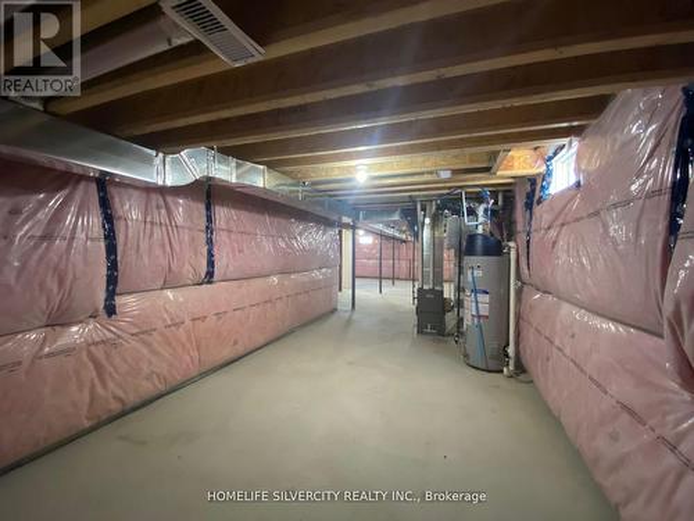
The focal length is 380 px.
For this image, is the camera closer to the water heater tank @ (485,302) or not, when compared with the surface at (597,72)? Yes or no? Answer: no
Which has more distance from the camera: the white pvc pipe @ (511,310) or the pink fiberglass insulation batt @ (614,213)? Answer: white pvc pipe
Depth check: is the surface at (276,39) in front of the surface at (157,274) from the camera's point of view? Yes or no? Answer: yes
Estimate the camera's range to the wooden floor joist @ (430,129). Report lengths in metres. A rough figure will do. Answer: 3.1
